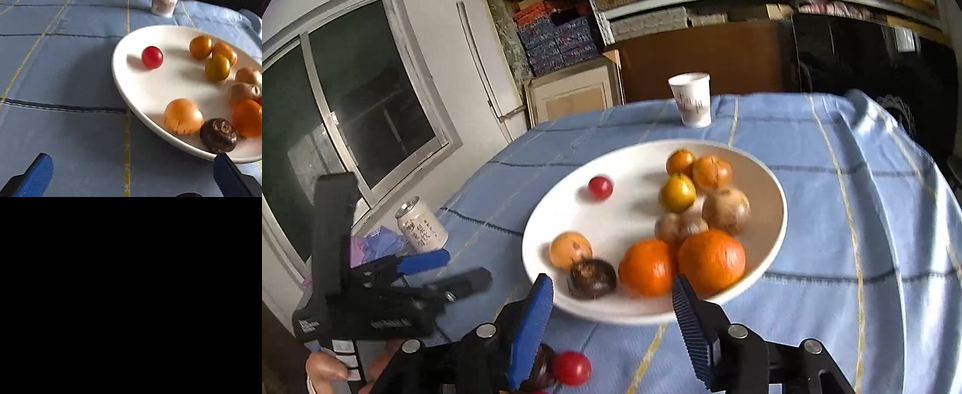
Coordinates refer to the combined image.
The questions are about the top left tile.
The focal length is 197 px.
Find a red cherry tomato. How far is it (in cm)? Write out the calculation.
Position in the image: (152, 57)
Endpoints: (152, 45), (152, 69)
Size in pixels = 69 - 45 = 24 px
True size: about 3.2 cm
Depth = focal length * true size / size in pixels = 197 * 3.2 / 24 = 26.3 cm
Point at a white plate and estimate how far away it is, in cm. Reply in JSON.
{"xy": [167, 84], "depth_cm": 25.5}
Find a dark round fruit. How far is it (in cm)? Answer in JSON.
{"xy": [218, 135], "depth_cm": 17.4}
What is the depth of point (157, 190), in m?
0.164
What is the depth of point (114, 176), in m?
0.169
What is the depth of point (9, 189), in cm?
6.8
